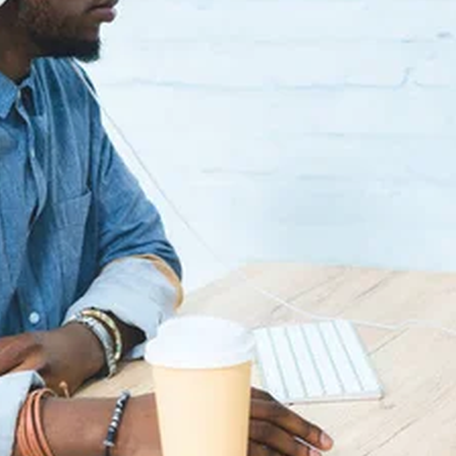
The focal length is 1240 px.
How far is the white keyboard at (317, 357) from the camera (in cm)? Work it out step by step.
Endpoints: (255, 380), (377, 373)
Actual span ≈ 12.9 cm
Apparent span = √((377 − 255)² + (380 − 373)²) = 122 px
Depth = focal length × actual span ÷ apparent span = 1240 × 12.9 ÷ 122 = 131.1 cm
